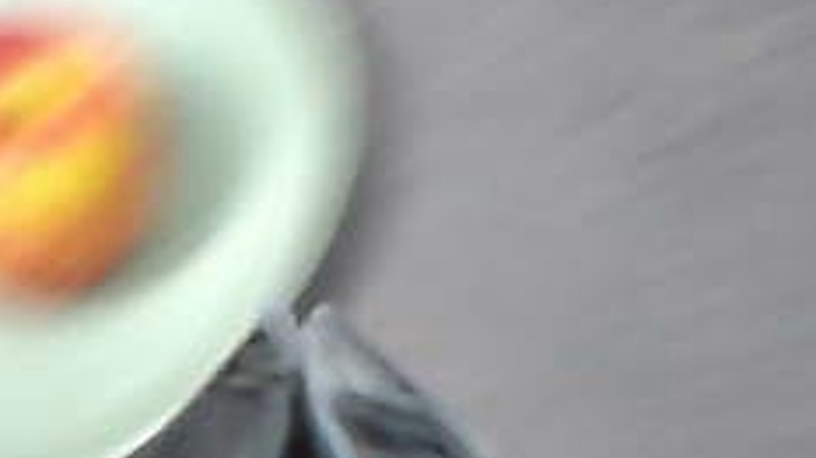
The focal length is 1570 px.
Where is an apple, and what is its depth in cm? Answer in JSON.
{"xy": [29, 131], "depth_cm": 39.8}
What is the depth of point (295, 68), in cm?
46.2
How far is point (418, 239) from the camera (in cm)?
44.1
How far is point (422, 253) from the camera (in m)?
0.437
